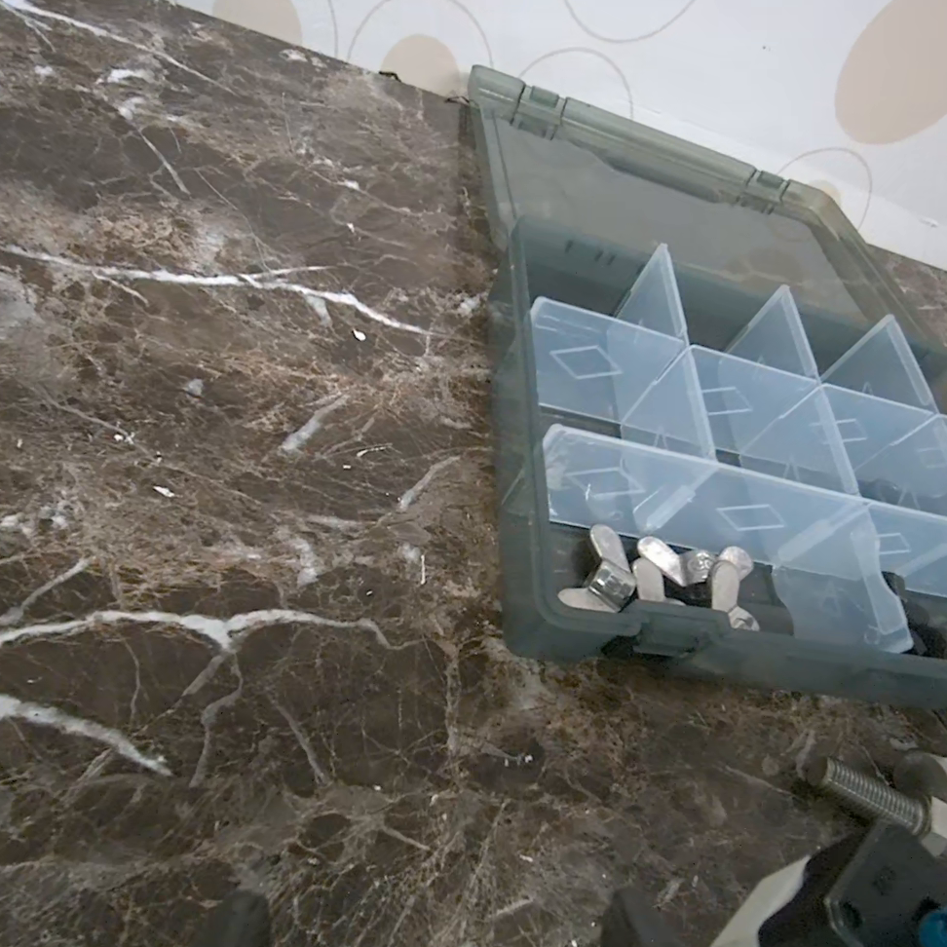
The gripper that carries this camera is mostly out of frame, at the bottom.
the grey organiser box at (820, 668) left or right of hand - Right.
end effector advance needed to reach the grey organiser box at (820, 668) - 5.9 inches.
